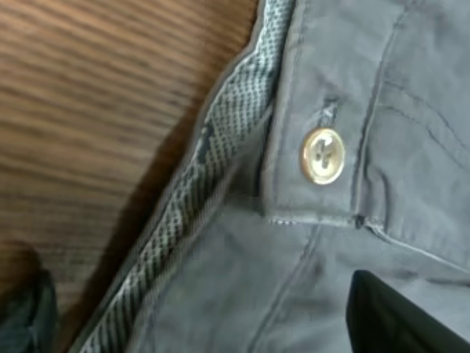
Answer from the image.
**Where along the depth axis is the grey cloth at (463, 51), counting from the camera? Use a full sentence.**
The distance from the camera to the grey cloth is 16.9 cm.

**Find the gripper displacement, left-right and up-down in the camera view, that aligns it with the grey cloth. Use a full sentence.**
The in-plane displacement between the gripper axis and the grey cloth amounts to 9.9 cm to the right and 2.6 cm up.

